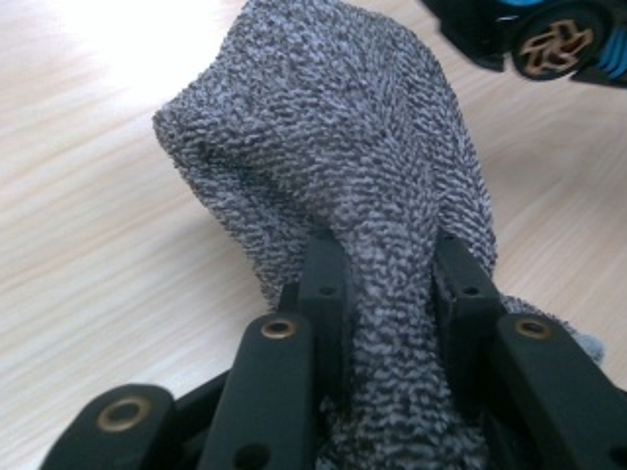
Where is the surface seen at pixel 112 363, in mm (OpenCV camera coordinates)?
(-65, 42, 142)

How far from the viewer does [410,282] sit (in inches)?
3.22

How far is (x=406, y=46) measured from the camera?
0.395 ft

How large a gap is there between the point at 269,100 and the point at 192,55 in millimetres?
139

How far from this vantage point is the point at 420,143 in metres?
0.099

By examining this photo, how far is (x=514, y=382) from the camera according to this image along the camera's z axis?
59 millimetres

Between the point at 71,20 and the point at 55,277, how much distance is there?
139 millimetres

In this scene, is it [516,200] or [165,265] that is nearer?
[165,265]

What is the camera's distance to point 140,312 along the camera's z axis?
0.494ft

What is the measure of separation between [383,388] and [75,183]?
15.3 centimetres

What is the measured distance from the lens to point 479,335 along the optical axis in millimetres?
73

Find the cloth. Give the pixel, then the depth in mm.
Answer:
[347,165], 92 mm

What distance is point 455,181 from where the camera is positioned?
9.8 centimetres

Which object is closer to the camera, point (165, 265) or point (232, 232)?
point (232, 232)

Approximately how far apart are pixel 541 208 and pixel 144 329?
0.176 meters

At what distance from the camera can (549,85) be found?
23.6 centimetres

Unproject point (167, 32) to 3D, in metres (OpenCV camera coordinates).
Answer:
(-0.074, -0.103, 0.219)

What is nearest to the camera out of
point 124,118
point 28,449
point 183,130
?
point 183,130
